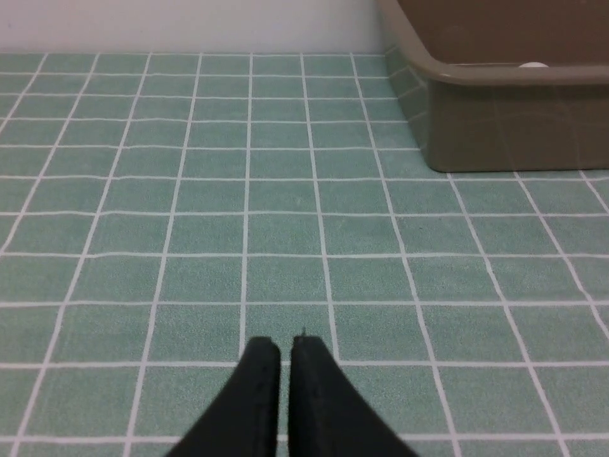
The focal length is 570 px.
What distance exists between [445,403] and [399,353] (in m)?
0.032

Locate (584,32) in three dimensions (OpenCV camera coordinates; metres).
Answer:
(0.253, -0.177, 0.538)

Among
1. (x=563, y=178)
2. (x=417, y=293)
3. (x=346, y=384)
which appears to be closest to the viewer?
(x=346, y=384)

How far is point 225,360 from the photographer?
11.01 inches

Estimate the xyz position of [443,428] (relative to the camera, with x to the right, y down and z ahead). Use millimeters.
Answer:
(63, 91, 265)

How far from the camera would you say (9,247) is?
12.79 inches

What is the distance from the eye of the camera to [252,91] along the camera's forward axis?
0.496 m

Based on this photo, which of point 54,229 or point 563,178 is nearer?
point 54,229

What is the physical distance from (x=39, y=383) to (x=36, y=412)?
0.015 meters

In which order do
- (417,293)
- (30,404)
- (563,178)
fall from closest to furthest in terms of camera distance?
1. (30,404)
2. (417,293)
3. (563,178)

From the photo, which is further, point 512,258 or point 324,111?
point 324,111

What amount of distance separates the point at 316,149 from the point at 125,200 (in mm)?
148

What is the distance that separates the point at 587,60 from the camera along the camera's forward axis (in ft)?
1.826

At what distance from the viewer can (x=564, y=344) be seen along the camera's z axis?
0.310m

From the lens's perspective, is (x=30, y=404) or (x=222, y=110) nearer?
(x=30, y=404)

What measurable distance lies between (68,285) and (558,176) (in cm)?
34.2

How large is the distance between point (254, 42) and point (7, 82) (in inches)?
8.77

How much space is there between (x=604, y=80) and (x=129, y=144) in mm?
317

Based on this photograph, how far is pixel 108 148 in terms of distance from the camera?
410 mm

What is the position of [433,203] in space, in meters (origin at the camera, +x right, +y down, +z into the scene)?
(0.087, -0.017, 0.395)

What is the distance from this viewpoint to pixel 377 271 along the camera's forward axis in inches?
13.27

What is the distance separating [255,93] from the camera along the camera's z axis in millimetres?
492

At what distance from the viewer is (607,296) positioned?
34.1 centimetres
